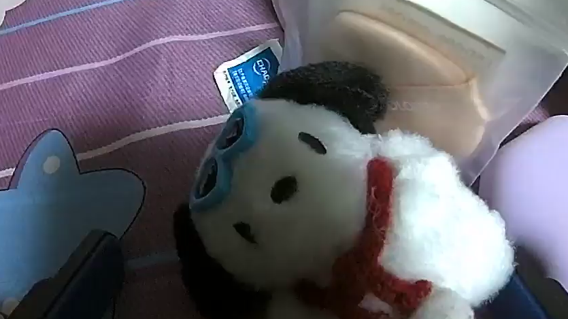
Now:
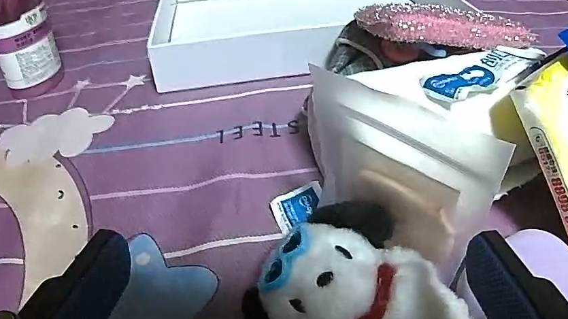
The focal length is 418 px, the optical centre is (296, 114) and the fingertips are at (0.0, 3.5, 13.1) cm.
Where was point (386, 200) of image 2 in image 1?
[379, 59]
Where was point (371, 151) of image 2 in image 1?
out of view
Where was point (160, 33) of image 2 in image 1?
out of view
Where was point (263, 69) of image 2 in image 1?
out of view
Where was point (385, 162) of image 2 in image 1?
out of view
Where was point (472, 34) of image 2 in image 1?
out of view
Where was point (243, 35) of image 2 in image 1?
out of view
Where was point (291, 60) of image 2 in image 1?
out of view
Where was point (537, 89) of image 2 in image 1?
out of view
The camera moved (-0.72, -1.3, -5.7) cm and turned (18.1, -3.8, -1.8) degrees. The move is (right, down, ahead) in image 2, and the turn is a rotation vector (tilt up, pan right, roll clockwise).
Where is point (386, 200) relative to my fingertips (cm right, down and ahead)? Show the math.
Same point in image 1: (379, 59)
Lens distortion: small
Without the rotation = (379, 59) rotated by (-18.1, 3.8, 1.8) degrees = (409, 196)
Parallax in x = 409 − 386 = 23 px
Pixels from centre = 409 − 296 = 113 px
Depth = (focal length × move right − pixels from centre × move ahead) / parallax = (418 × (-0.72) − 113 × (-5.7)) / 23 = (-300.96 − (-644.1)) / 23 = 343.14 / 23 = 14.9 cm
Right of the camera ≈ 3.3 cm
Down from the camera ≈ 3.2 cm
From the fingertips = (right, down, depth) − fingertips = (3.3, 3.2, 14.9) − (0.0, 3.5, 13.1) = (3.3, -0.3, 1.8) cm
Between the fingers? no
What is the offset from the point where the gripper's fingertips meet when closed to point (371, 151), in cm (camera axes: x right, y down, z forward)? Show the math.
Same point in image 1: out of view, so can't triangulate
Depth by eye ≈ 14.7 cm
Right of the camera = (x − centre x) × depth / focal length = (371 − 296) × 14.7 / 418 = 2.6 cm
Down from the camera = (y − centre y) × depth / focal length = (151 − 114) × 14.7 / 418 = 1.3 cm
From the fingertips = (right, down, depth) − fingertips = (2.6, 1.3, 14.7) − (0.0, 3.5, 13.1) = (2.6, -2.2, 1.6) cm
Between the fingers? no
